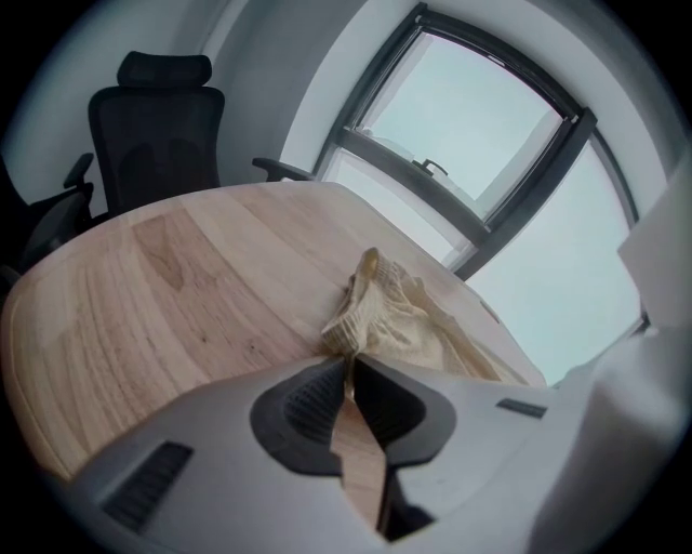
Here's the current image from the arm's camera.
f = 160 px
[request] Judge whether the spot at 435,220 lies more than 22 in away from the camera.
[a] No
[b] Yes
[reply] b
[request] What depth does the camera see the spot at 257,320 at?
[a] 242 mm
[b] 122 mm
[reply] b
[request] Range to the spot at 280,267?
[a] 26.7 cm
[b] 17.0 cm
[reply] b
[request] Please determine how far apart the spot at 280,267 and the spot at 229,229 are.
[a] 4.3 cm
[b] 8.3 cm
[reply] b
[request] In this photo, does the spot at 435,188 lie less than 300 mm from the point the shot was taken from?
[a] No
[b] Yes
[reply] a
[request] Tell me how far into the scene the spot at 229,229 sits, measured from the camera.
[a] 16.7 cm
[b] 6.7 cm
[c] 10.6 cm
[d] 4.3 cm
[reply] a
